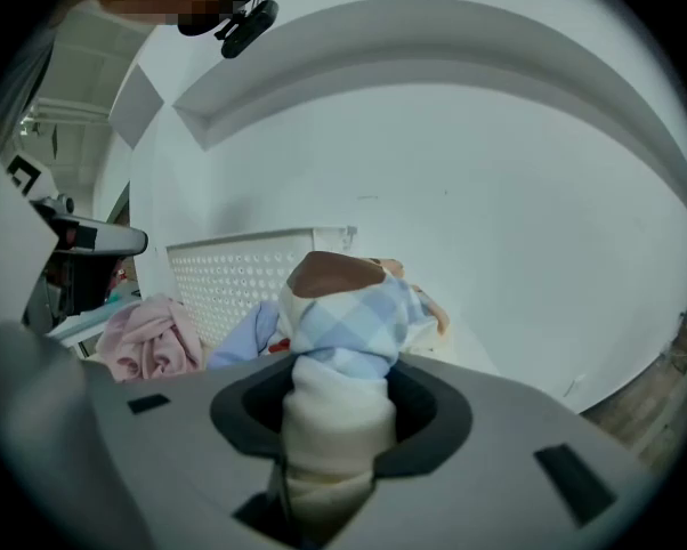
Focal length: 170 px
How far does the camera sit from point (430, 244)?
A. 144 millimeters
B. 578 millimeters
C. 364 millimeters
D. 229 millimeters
C
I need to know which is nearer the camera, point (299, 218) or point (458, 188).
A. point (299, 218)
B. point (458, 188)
B
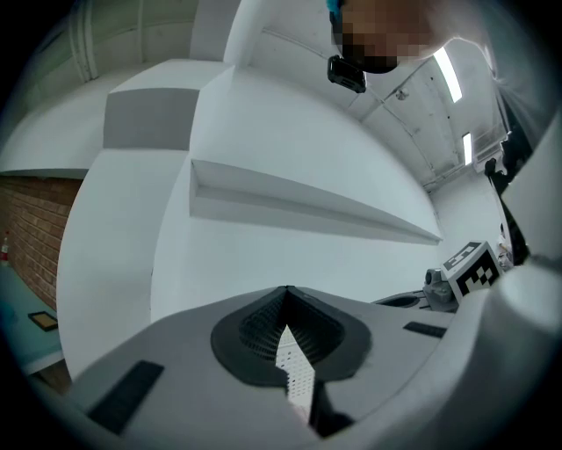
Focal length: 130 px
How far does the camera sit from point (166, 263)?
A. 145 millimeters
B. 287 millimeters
B
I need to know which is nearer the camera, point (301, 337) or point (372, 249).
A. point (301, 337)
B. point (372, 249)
A
